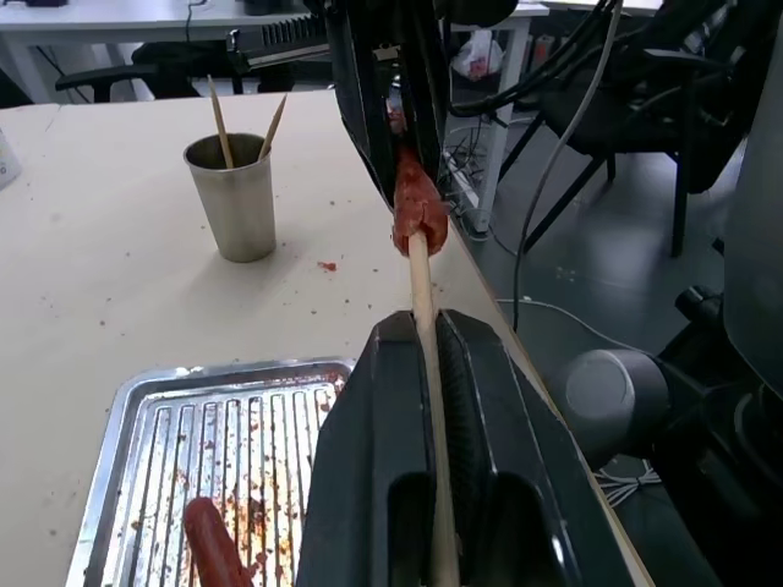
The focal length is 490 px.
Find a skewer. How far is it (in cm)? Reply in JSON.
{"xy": [420, 276], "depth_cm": 10.5}
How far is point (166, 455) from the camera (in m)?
0.256
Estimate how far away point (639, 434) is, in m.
0.408
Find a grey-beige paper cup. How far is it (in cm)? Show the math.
Pixel: (236, 197)
Endpoints: (204, 208), (271, 184)
Apparent size = √((271 − 204)² + (208 − 184)²) = 71 px
Physical size ≈ 5.4 cm
Distance from the camera = focal length × physical size / apparent size = 490 × 5.4 / 71 = 37.3 cm
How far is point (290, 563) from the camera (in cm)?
21.3
